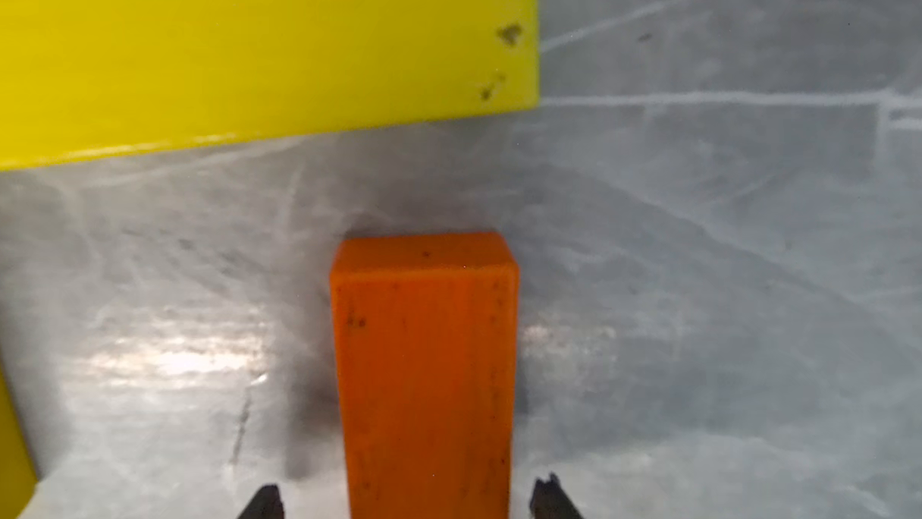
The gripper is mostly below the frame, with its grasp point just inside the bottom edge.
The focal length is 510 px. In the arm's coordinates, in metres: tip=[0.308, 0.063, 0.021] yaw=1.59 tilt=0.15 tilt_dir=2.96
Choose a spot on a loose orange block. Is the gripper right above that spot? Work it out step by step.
Loose orange block: at (424, 394)
Going straight down, the gripper lands at: (414, 515)
Gap right in the picture ≈ 0.001 m
Gap up in the picture ≈ 0.028 m
Picture right, in the arm's axes = (cos(yaw), sin(yaw)) = (cos(1.59), sin(1.59)) = (-0.019, 1.000)
Picture up, in the arm's axes = (-sin(yaw), cos(yaw)) = (-1.000, -0.019)
Move = gap right · picture right + gap up · picture up = 0.001 · (-0.019, 1.000) + 0.028 · (-1.000, -0.019) = (-0.028, 0.000) m
Goal = tip + move = (0.308, 0.063) + (-0.028, 0.000) = (0.280, 0.063) m
Distance to move = √((-0.028)² + 0.000²) = 0.028 m
Lined up (within 0.02 m)? 0.028 ≥ 0.02, so no
